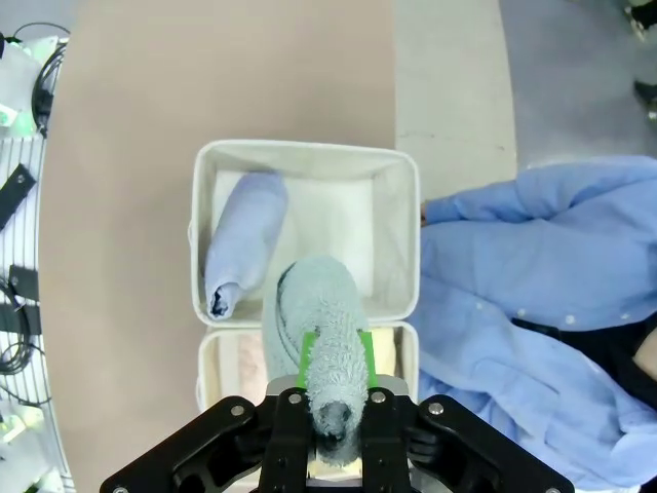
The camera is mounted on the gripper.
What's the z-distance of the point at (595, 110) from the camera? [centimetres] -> 190.5 centimetres.
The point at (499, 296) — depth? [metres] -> 0.509 metres.
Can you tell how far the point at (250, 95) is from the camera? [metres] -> 0.546 metres.
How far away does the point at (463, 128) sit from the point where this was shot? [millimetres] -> 1606 millimetres.
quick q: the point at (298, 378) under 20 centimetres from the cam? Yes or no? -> Yes.
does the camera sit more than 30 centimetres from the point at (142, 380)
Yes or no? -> Yes.
